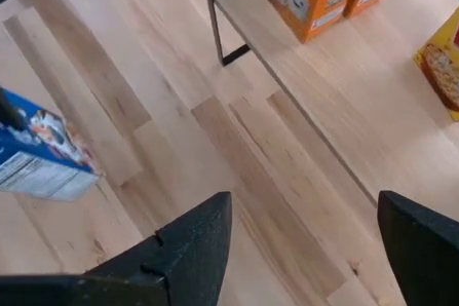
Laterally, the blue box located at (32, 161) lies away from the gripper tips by 7.4 inches to the left.
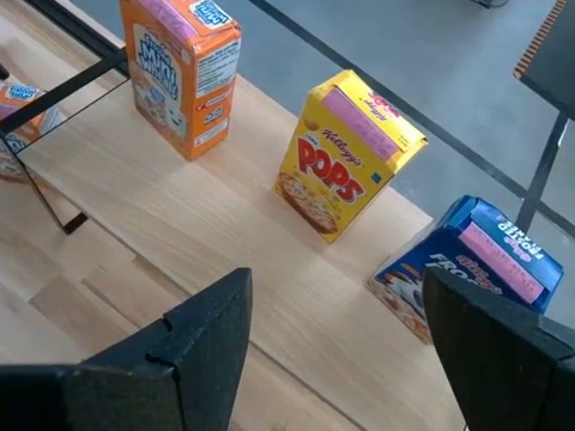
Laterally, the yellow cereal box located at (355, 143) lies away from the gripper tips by 0.8 inches to the right.
